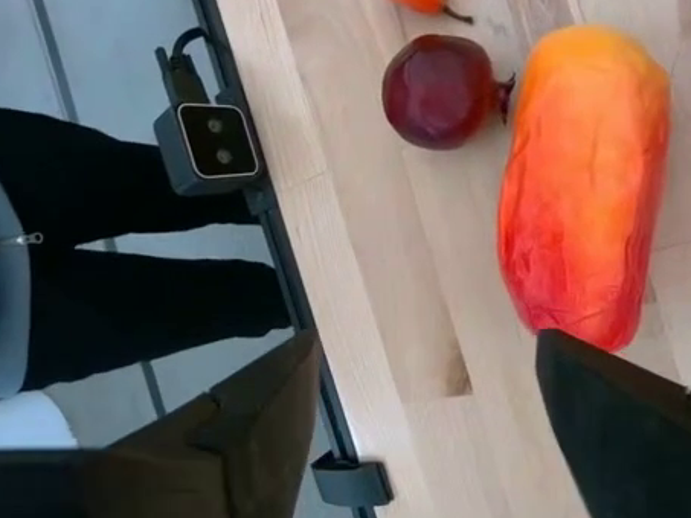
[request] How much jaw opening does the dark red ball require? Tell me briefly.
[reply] About 2 inches.
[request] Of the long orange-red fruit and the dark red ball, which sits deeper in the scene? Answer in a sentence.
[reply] The dark red ball is more distant.
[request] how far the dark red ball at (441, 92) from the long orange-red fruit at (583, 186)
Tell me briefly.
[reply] roughly 3 inches
